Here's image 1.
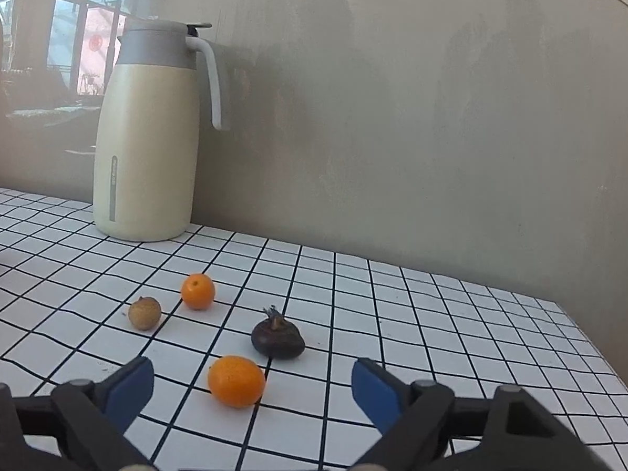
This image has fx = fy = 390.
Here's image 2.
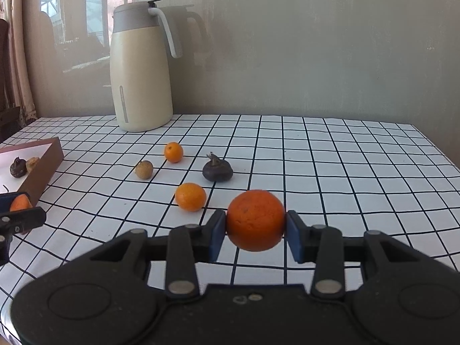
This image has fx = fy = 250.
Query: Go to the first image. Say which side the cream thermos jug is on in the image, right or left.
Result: left
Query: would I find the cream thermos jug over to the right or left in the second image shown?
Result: left
